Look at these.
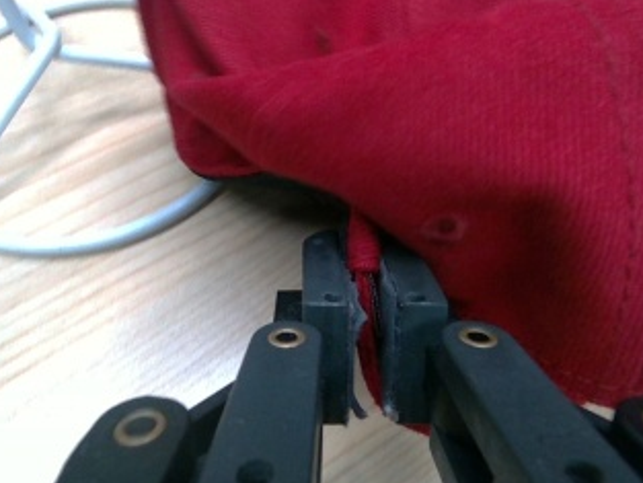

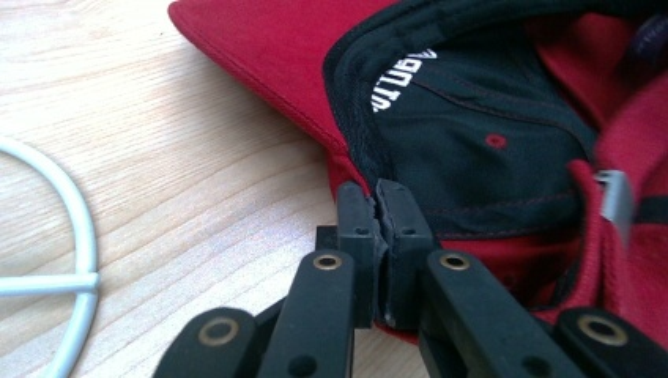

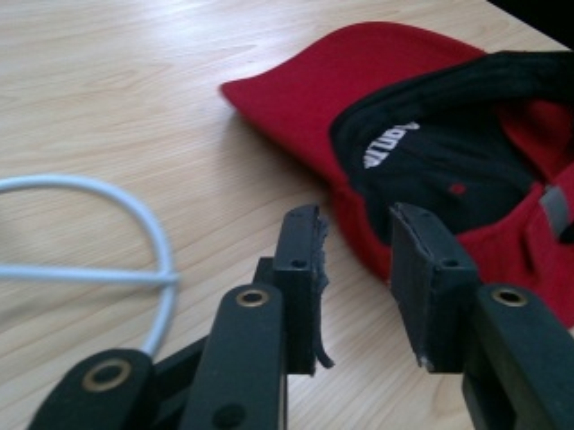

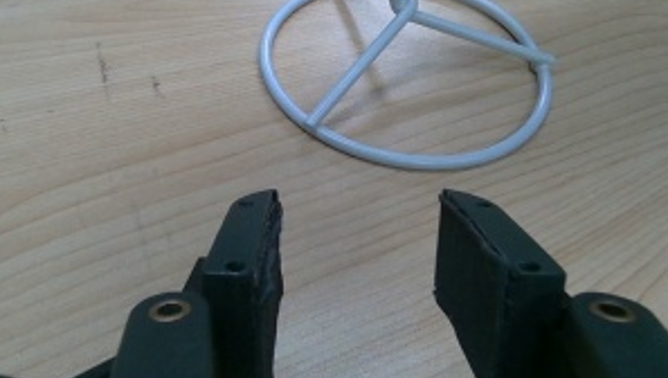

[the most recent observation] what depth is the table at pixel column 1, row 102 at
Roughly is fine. 201 millimetres.
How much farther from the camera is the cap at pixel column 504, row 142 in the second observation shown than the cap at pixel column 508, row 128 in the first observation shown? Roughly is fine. 67 millimetres.
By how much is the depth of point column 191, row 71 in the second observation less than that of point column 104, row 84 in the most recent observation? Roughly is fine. 46 millimetres.
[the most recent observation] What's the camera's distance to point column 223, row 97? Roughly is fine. 213 millimetres.
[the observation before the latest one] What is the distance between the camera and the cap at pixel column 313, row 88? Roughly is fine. 266 millimetres.
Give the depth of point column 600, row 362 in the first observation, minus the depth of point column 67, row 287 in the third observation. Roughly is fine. -103 millimetres.
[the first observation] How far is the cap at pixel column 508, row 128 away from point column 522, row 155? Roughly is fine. 7 millimetres.
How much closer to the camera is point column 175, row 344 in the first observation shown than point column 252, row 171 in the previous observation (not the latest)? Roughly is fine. 103 millimetres.
